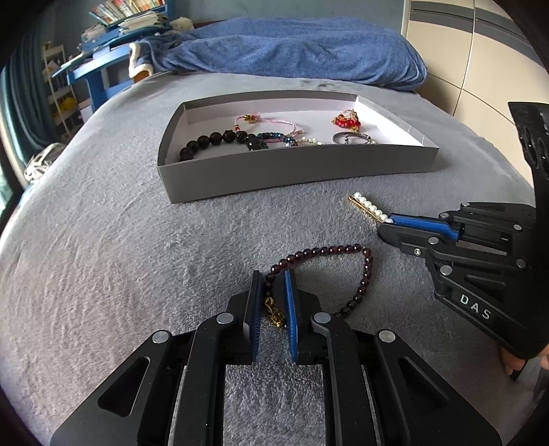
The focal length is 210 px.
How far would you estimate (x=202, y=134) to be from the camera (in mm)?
236

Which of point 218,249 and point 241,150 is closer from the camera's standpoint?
point 218,249

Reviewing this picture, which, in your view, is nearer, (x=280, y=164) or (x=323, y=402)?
(x=323, y=402)

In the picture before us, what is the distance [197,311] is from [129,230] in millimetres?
87

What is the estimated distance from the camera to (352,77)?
2.247ft

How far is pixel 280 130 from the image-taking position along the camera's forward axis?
243mm

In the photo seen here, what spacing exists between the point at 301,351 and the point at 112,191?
211 mm

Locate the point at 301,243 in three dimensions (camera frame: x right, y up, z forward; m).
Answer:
(0.017, -0.011, 0.132)

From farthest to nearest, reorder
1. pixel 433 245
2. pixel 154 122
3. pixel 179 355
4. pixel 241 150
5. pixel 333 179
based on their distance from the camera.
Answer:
pixel 154 122 > pixel 241 150 > pixel 333 179 > pixel 433 245 > pixel 179 355

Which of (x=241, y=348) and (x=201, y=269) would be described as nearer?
(x=241, y=348)

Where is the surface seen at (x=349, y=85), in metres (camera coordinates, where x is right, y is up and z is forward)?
(0.257, 0.482, 0.574)

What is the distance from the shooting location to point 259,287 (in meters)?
0.100

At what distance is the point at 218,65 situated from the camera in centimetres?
65.8

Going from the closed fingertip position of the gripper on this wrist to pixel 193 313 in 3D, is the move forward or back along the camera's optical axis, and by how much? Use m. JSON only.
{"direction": "back", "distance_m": 0.032}

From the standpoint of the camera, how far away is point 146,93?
432mm

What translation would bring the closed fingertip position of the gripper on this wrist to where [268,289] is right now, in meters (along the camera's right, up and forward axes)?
(-0.003, 0.001, -0.020)

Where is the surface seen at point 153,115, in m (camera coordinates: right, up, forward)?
(-0.229, 0.210, 0.310)

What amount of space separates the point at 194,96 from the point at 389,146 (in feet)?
1.375

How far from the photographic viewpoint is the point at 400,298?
105 mm

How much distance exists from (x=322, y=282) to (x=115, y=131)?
15.64 inches

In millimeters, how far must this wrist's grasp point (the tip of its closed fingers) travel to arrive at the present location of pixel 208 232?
54

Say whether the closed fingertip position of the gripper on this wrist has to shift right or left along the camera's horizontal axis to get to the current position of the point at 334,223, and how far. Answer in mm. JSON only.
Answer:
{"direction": "right", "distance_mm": 42}

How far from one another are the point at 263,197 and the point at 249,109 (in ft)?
0.630

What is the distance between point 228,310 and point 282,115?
0.280m

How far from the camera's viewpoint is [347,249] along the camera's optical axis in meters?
0.128

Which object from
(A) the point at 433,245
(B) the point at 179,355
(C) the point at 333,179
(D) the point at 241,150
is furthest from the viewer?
(D) the point at 241,150

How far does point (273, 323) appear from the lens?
0.098 metres
